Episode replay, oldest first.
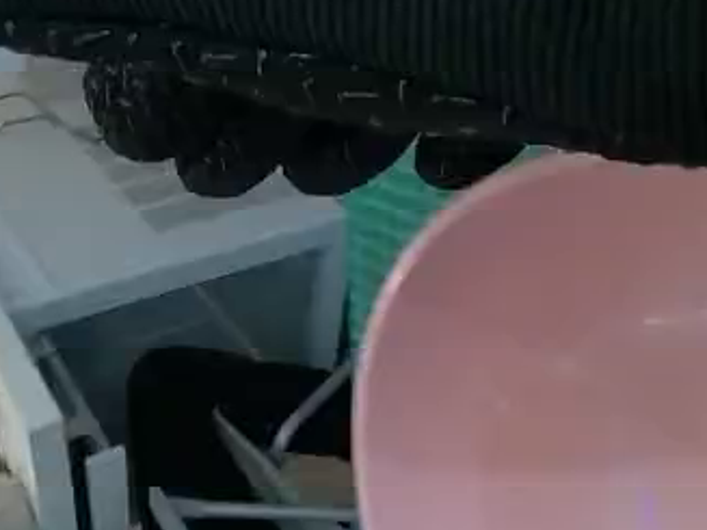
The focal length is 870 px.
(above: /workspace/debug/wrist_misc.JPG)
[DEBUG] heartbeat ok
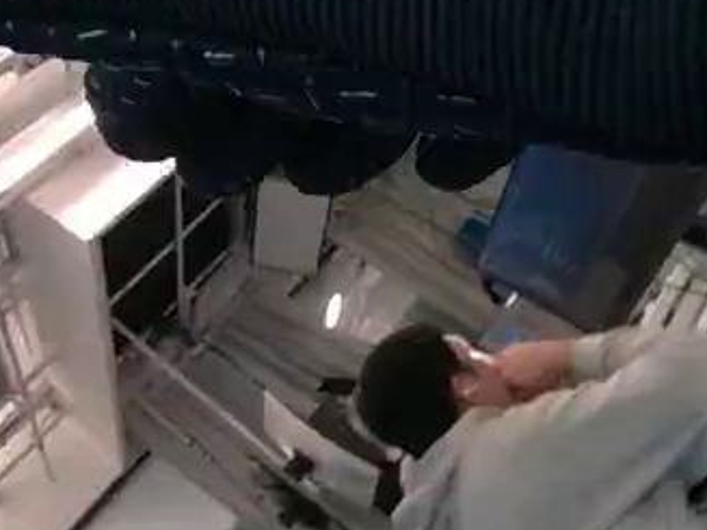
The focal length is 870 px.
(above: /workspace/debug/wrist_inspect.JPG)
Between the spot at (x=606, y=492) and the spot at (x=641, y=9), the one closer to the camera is the spot at (x=641, y=9).
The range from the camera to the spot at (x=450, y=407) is 141.2 cm.
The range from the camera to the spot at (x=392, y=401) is 142.1 cm.
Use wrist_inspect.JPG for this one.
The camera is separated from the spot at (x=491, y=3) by 6.4 cm.
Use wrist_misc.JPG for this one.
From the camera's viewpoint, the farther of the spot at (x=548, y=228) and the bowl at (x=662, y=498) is the bowl at (x=662, y=498).
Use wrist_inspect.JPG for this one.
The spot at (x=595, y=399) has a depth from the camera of 127.7 cm.
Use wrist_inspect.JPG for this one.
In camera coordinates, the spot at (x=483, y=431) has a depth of 131.7 cm.
